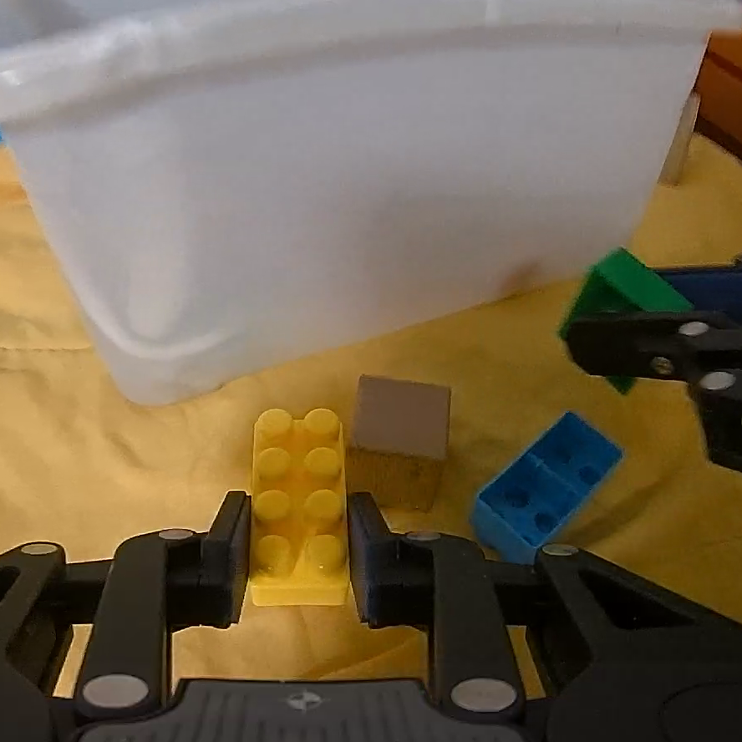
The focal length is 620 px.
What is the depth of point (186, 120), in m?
0.141
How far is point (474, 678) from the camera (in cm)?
6.2
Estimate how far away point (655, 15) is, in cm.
14.8
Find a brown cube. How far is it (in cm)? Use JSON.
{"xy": [398, 438], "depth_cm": 17.4}
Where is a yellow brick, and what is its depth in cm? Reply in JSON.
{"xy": [300, 562], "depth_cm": 13.4}
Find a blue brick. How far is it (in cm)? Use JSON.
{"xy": [551, 480], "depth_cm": 17.1}
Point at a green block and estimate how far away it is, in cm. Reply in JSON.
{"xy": [621, 283], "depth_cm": 16.2}
